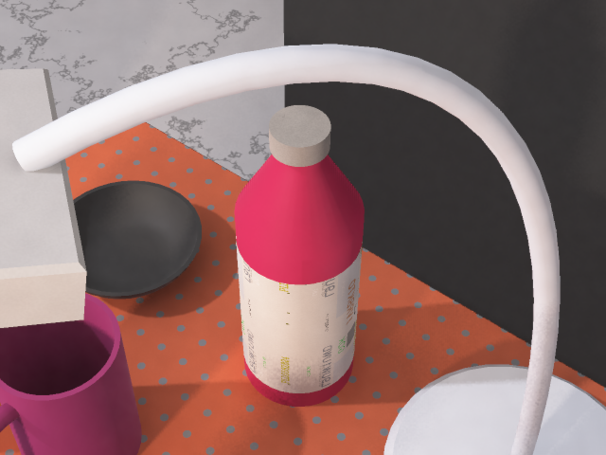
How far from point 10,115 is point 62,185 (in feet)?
0.113

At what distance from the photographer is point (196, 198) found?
0.731 meters

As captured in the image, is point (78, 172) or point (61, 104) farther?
point (61, 104)

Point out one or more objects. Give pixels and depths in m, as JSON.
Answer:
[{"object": "bottle", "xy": [299, 263], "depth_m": 0.515}]

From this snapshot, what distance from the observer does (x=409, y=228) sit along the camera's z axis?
1064mm

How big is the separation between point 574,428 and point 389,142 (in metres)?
0.464

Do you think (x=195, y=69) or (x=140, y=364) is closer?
(x=195, y=69)

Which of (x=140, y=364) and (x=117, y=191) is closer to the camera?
(x=140, y=364)

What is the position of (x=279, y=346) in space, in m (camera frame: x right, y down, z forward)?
(-0.013, 0.067, 0.572)

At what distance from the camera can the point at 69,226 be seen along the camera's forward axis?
0.948ft

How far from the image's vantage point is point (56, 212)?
291mm

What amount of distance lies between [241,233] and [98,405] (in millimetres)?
116

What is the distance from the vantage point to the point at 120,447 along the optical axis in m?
0.568

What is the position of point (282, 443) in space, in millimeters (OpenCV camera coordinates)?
(-12, 127, 600)

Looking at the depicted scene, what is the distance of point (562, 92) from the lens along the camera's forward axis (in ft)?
2.706

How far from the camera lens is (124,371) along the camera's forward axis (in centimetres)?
54.2

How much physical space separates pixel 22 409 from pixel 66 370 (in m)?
0.086

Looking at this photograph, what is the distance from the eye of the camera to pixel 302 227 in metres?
0.507
